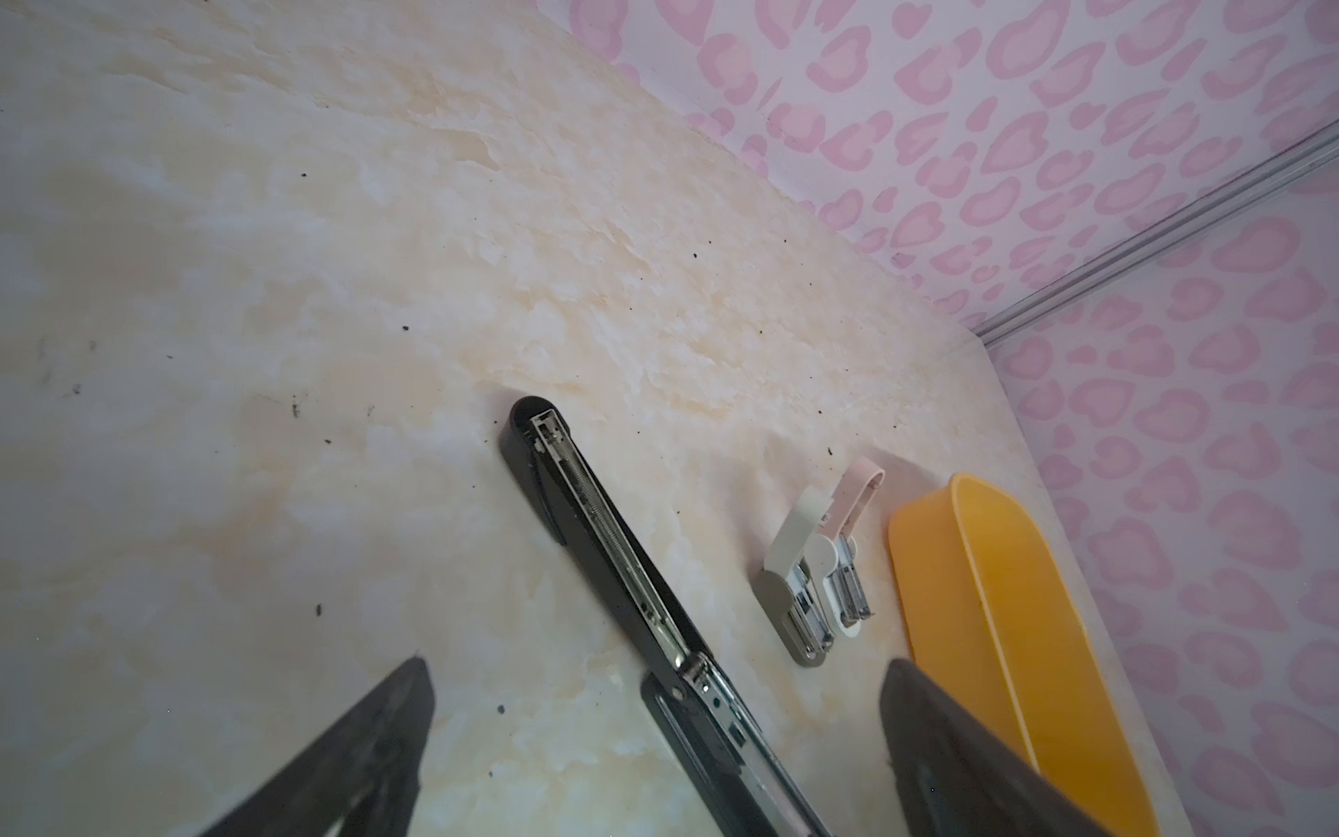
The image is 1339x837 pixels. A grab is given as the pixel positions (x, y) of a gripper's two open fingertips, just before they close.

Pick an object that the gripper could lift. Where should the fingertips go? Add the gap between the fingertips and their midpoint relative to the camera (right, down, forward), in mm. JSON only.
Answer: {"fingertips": [[750, 614], [814, 581]], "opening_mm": 66, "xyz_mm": [82, 103, 289]}

